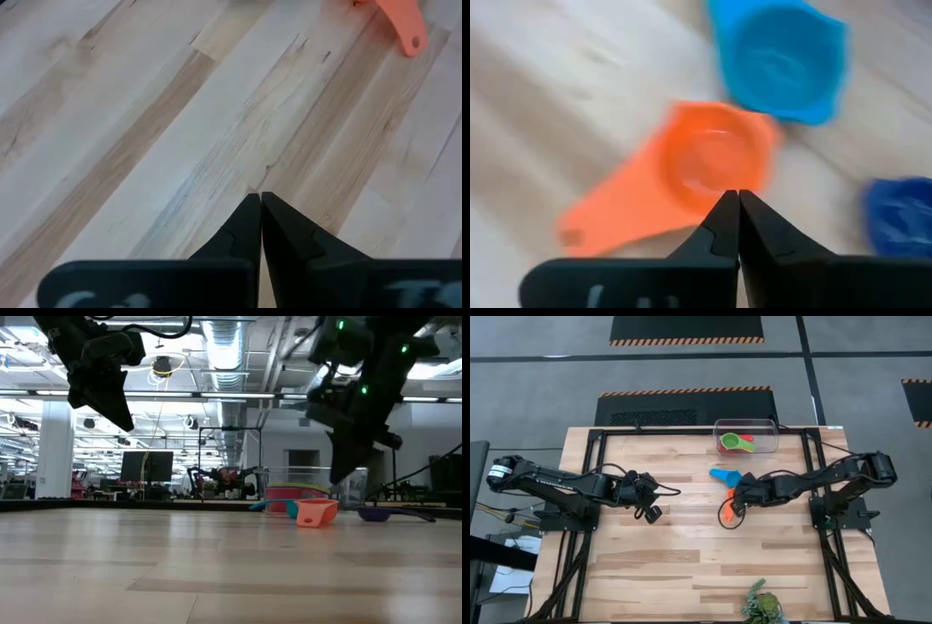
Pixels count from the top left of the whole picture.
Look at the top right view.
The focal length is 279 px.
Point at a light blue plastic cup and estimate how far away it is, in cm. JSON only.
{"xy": [782, 58], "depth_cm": 16.0}
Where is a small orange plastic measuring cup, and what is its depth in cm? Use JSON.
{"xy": [688, 171], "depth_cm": 15.0}
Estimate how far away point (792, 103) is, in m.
0.16
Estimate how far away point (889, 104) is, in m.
0.17
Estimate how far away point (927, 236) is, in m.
0.15
